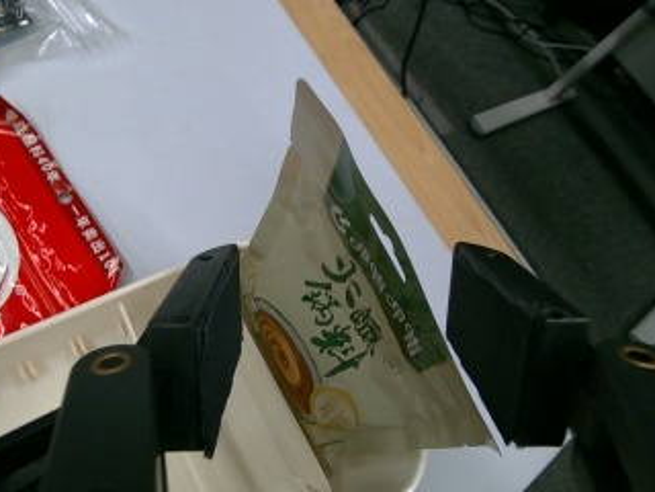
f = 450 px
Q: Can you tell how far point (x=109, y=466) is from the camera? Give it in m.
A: About 0.046 metres
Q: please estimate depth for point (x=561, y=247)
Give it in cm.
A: About 136.4 centimetres
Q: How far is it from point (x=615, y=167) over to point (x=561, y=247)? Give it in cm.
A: About 47.0 centimetres
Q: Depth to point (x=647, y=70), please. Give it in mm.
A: About 1356 millimetres
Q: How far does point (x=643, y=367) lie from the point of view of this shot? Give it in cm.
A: About 6.3 centimetres
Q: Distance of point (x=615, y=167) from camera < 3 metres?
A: Yes
